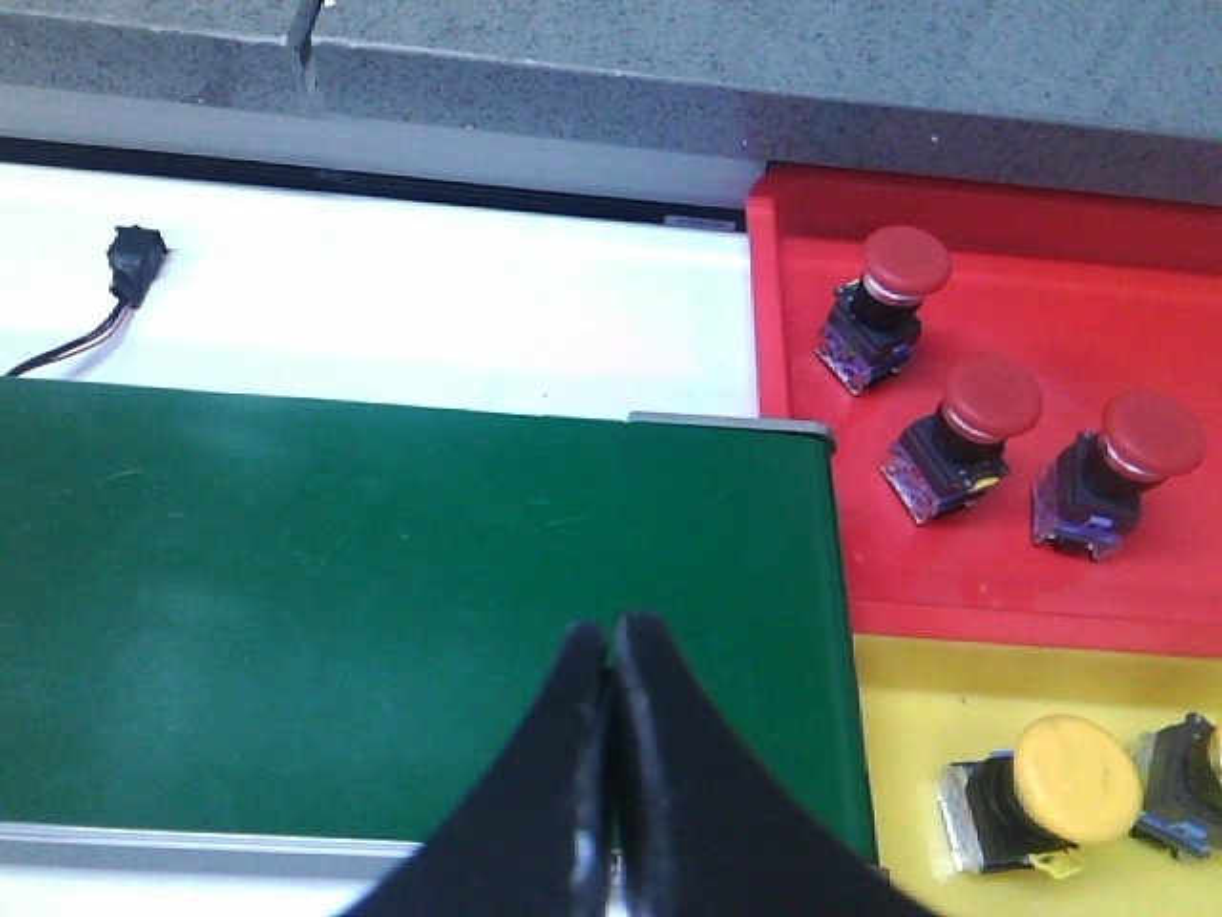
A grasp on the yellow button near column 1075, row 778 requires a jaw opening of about 4 cm.
